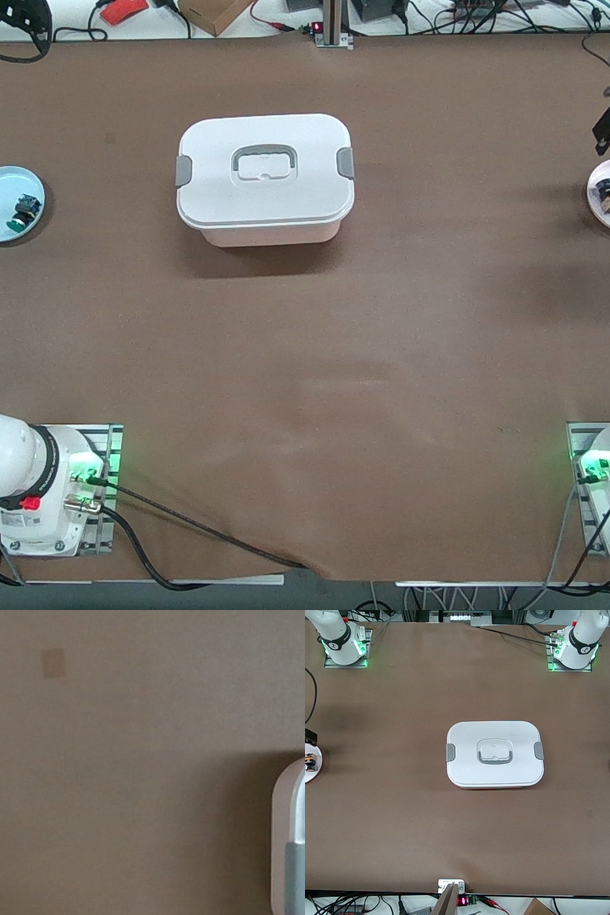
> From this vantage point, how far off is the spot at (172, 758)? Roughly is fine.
roughly 566 mm
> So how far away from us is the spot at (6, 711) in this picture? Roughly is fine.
roughly 546 mm
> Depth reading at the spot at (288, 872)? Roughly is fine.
roughly 435 mm
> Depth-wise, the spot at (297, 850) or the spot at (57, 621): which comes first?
the spot at (297, 850)
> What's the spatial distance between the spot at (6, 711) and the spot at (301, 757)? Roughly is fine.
roughly 314 mm
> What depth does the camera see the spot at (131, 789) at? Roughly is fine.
roughly 562 mm
